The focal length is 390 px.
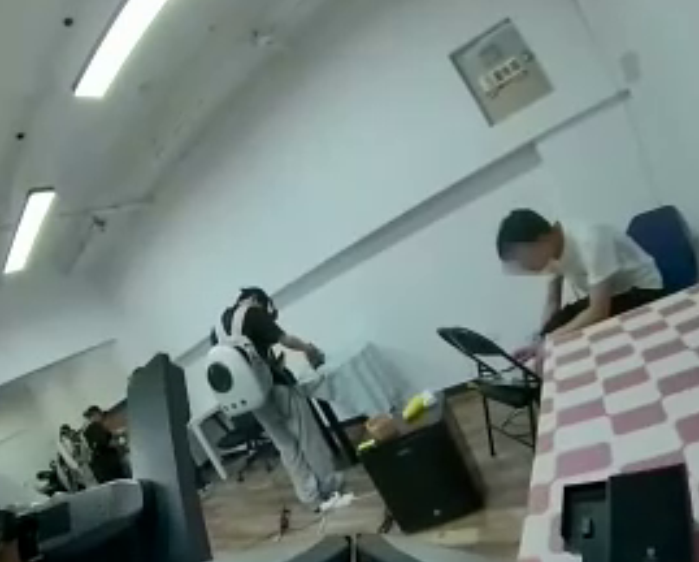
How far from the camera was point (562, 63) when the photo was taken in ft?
7.010

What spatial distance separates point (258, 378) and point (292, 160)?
1.794 metres

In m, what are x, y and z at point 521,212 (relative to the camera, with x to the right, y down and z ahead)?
(0.713, -0.301, 1.576)

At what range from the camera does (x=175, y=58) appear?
2.716m

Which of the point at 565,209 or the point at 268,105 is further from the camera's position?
the point at 268,105

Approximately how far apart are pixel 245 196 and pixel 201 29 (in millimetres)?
1381

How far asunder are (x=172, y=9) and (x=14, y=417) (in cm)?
523.1

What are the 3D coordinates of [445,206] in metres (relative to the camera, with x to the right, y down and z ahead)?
(0.679, -0.536, 2.766)

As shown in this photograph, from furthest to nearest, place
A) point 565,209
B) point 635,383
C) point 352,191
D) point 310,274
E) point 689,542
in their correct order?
1. point 310,274
2. point 352,191
3. point 565,209
4. point 635,383
5. point 689,542

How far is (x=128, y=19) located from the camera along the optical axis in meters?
1.671

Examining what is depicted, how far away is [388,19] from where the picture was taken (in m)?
2.564

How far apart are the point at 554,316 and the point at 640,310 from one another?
969mm

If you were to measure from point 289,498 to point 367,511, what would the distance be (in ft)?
2.991

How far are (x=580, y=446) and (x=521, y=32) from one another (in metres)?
2.596

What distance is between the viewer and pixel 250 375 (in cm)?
226.1

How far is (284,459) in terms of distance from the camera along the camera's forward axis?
245.5cm

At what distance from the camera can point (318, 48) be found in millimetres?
2837

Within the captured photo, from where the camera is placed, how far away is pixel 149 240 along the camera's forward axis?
4.158 m

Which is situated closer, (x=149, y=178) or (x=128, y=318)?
(x=149, y=178)

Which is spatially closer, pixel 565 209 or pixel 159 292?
pixel 565 209

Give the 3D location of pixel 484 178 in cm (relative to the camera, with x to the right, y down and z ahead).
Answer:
(91.1, -71.3, 259.9)

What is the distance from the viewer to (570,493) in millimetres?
313

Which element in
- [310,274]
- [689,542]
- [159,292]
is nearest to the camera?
[689,542]
